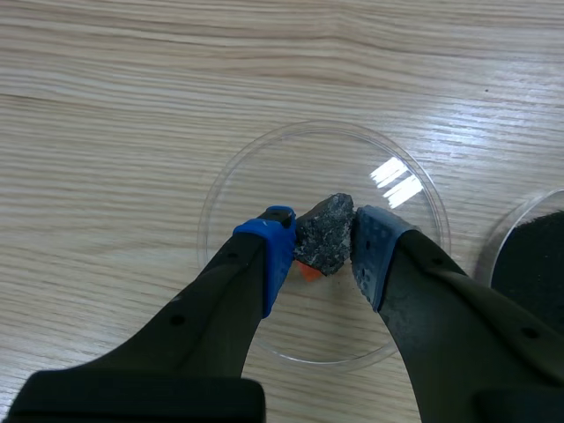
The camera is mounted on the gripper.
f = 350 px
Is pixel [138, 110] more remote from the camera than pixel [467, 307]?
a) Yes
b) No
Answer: a) Yes
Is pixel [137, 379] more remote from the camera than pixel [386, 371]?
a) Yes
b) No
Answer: b) No
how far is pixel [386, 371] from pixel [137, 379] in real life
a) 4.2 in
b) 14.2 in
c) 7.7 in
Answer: a) 4.2 in
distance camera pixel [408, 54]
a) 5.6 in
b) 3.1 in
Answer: a) 5.6 in
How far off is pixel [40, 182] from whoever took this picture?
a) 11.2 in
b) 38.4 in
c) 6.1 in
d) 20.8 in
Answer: c) 6.1 in
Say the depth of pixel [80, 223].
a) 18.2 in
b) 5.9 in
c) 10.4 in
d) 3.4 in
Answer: b) 5.9 in
